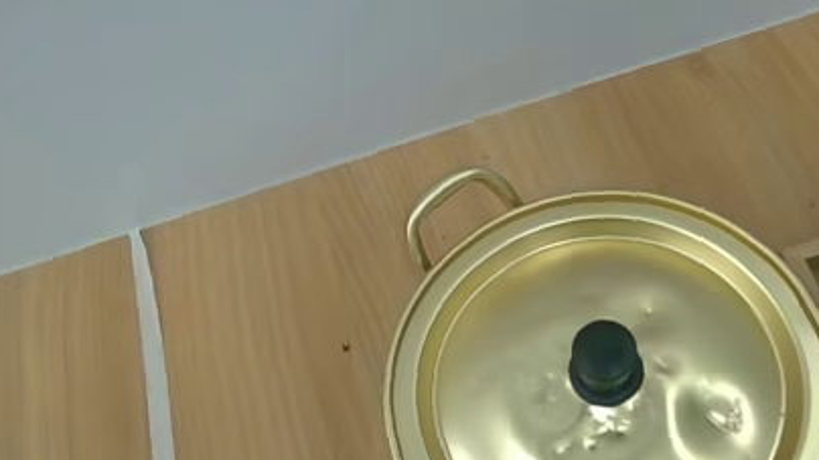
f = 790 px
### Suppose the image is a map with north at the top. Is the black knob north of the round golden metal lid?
yes

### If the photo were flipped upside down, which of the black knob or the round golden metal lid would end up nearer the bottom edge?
the black knob

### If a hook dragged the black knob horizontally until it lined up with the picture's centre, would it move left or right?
left

